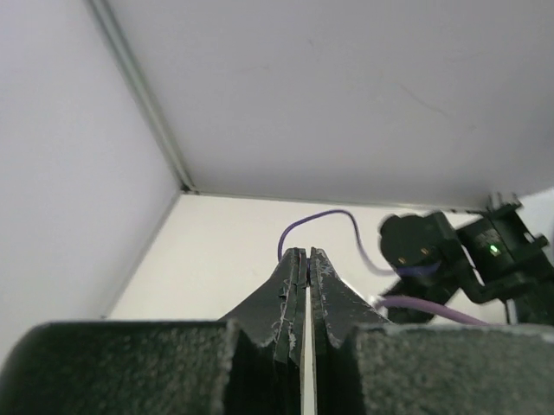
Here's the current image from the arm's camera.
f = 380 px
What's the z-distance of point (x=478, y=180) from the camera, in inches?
~28.6 inches
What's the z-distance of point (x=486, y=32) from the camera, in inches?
~20.6 inches
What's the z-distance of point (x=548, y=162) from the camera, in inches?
~25.8 inches
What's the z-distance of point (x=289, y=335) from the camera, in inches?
~2.6 inches
